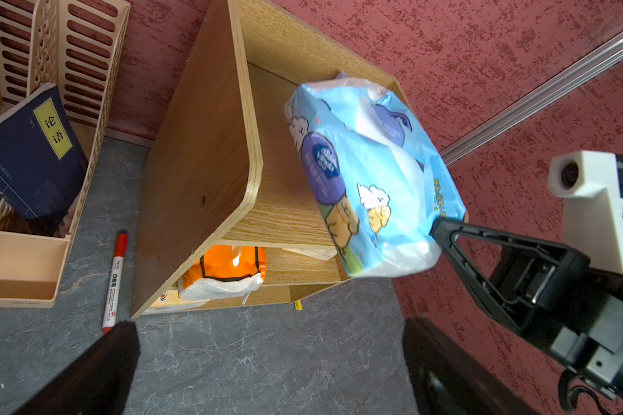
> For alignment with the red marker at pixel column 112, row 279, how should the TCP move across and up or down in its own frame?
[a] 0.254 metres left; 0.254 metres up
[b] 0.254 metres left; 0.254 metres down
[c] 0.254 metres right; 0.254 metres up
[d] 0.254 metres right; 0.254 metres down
b
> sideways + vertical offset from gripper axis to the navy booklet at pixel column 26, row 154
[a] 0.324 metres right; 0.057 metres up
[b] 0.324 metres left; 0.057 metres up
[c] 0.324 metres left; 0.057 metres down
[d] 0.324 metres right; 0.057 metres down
c
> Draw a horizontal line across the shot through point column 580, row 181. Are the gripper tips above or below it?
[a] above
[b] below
b
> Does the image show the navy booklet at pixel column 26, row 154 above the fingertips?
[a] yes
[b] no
a
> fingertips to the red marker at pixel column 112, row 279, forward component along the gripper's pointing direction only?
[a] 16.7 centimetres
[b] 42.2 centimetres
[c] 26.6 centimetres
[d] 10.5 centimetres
c
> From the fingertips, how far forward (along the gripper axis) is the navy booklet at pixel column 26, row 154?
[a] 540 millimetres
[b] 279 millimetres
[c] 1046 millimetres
b
